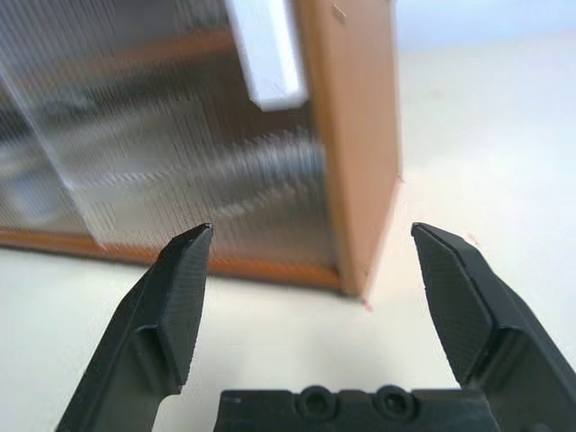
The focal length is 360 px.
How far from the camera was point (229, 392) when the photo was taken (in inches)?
2.47

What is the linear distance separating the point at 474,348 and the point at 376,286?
11.7 cm

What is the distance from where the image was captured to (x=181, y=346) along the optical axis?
0.075m

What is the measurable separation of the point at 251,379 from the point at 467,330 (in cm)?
11.4

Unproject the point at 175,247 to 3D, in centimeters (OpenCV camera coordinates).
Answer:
(-2.7, 0.8, 8.9)

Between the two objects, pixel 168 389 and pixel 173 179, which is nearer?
pixel 168 389

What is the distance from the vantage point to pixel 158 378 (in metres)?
0.071

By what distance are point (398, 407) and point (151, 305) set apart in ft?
0.165

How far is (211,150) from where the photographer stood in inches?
6.85

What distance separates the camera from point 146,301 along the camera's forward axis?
7.2 centimetres

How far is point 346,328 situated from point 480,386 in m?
0.100

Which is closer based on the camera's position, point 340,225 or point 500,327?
point 500,327

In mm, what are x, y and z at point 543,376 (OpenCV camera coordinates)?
(46, 29, 62)

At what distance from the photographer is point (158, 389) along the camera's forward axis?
0.237ft

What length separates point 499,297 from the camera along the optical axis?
72 mm

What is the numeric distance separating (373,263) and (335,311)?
39 millimetres

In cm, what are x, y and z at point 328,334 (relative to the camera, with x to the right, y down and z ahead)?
(2.2, 5.8, 17.1)

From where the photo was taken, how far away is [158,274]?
0.259 feet

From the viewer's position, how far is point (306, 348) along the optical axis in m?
0.167
